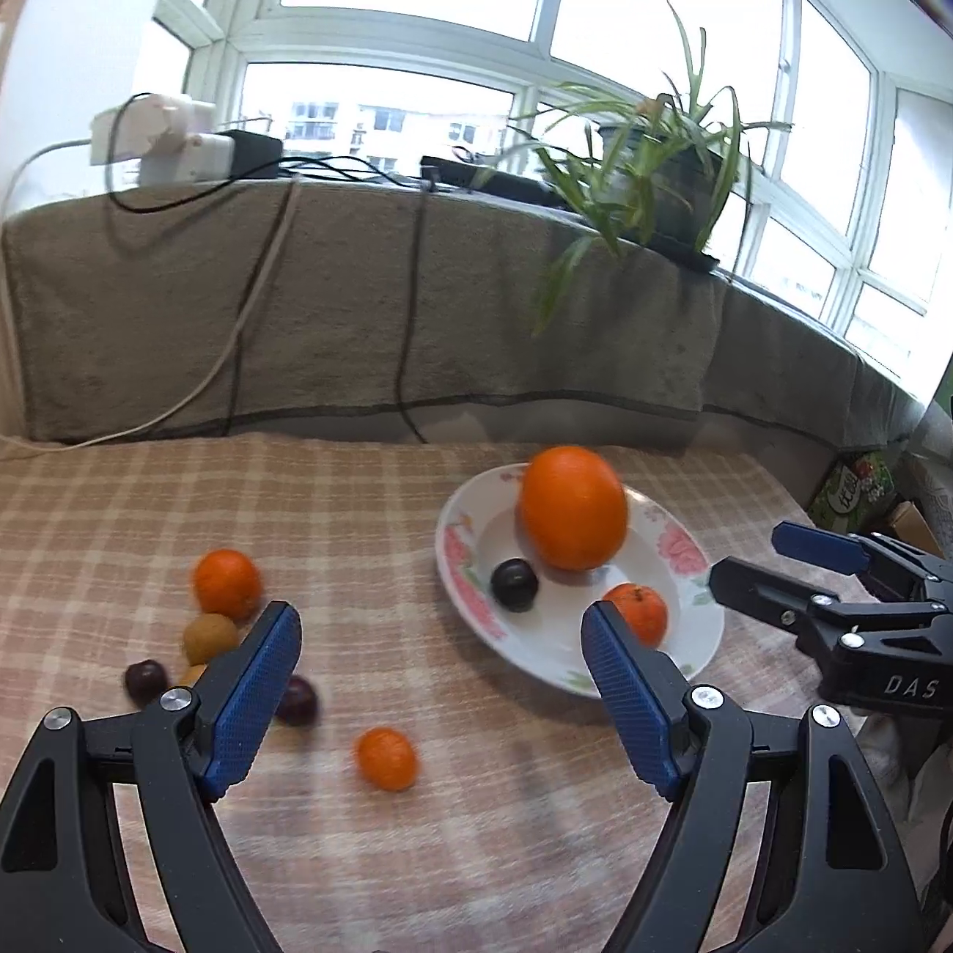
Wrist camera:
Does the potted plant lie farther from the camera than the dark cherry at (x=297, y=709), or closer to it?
Farther
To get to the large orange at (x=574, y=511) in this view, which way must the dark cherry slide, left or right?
Right
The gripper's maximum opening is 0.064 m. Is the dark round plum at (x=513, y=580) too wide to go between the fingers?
No
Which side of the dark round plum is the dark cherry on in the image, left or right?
Left
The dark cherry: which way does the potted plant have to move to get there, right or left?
Left
